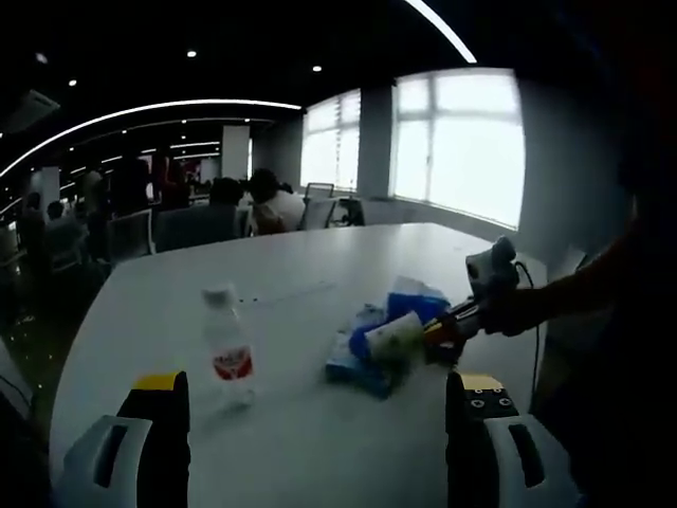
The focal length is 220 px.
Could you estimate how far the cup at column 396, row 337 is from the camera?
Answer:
315 mm
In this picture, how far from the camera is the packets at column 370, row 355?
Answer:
319 mm
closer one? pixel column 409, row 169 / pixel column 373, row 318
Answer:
pixel column 373, row 318
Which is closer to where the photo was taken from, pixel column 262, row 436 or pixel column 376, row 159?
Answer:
pixel column 262, row 436
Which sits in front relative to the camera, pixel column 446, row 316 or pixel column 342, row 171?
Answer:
pixel column 446, row 316
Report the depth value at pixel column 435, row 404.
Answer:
254 mm
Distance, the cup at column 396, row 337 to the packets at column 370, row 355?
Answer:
47 mm
